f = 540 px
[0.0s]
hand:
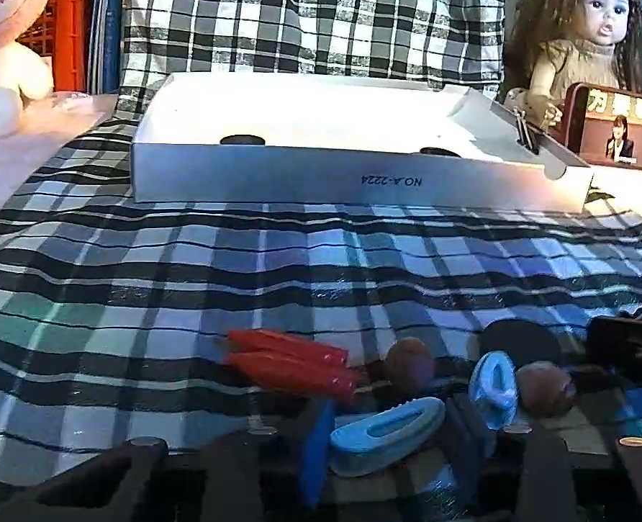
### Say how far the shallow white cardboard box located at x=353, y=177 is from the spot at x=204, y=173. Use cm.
It's about 8.6 cm.

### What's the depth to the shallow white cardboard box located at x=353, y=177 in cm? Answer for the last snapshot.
About 31.0 cm.

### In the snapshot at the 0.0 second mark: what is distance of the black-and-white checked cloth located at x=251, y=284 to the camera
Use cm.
It's 23.8 cm away.

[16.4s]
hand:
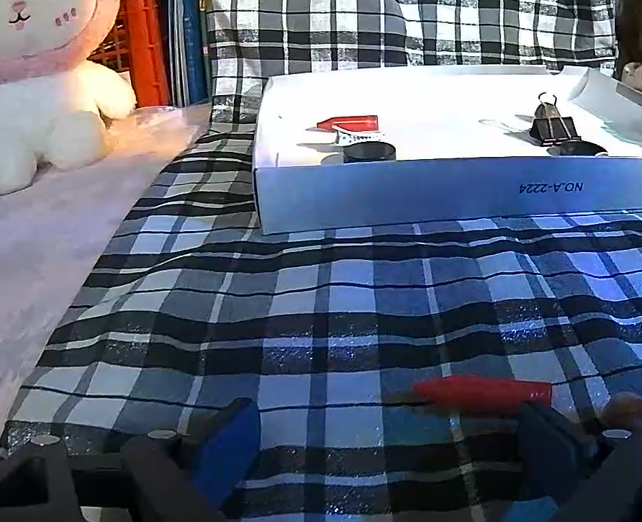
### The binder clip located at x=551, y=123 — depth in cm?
35.2 cm or so.

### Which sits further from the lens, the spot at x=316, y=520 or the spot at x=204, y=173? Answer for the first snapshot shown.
It's the spot at x=204, y=173.

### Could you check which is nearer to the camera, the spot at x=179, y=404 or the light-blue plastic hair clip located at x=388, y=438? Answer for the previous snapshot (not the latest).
It's the light-blue plastic hair clip located at x=388, y=438.

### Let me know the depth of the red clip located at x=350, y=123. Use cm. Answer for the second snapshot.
39.6 cm.

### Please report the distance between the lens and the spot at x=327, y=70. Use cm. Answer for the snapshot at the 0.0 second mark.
Its depth is about 51.3 cm.

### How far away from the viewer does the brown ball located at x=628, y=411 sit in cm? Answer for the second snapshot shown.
That's 14.0 cm.

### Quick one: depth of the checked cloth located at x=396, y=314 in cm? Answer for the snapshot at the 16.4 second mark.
I'd estimate 20.8 cm.

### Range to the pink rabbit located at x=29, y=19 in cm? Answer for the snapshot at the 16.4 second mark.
Depth: 33.6 cm.

